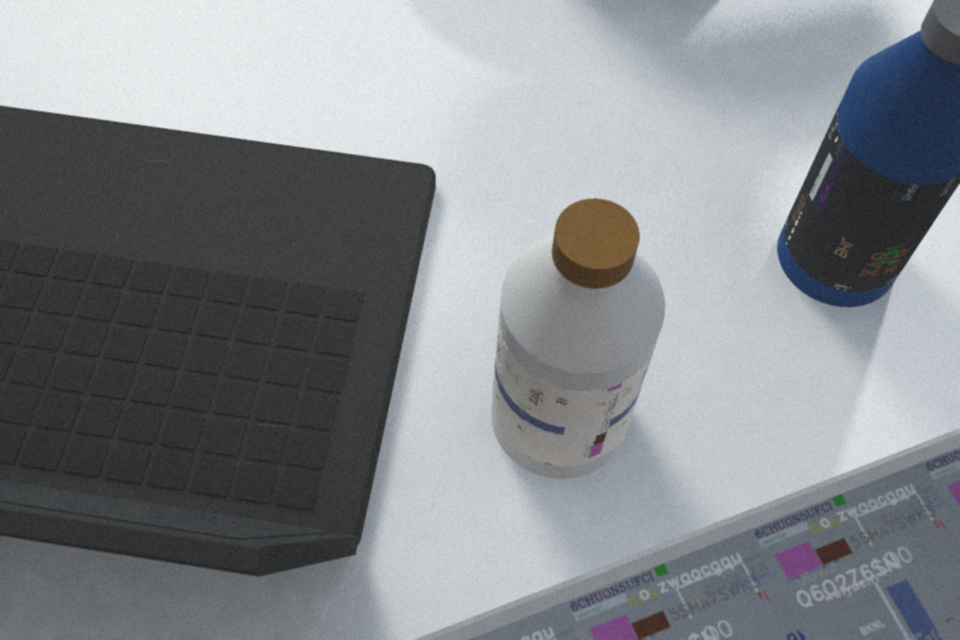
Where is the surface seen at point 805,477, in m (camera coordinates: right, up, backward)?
(0.148, -0.072, -0.507)

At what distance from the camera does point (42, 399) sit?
0.503 meters

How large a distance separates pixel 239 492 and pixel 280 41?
276mm

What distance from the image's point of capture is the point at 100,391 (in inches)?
19.86

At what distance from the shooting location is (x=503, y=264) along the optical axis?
56.0cm

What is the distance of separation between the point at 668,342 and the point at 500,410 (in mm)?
104

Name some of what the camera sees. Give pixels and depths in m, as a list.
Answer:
- bottle [574, 342]: 0.408 m

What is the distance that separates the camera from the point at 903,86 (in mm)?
444

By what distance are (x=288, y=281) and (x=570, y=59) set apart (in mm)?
214

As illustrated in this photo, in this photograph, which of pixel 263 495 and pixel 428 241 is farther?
pixel 428 241

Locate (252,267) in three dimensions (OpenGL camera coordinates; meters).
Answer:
(-0.110, 0.025, -0.541)

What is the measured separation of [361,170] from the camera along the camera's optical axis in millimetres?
572

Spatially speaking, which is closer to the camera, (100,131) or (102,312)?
(102,312)

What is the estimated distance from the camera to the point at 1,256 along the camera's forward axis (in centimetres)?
53.9

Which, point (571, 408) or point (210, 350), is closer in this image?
point (571, 408)

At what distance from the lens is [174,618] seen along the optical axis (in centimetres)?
46.7

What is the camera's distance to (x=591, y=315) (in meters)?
0.402

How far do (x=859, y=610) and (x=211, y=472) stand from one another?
0.840 meters
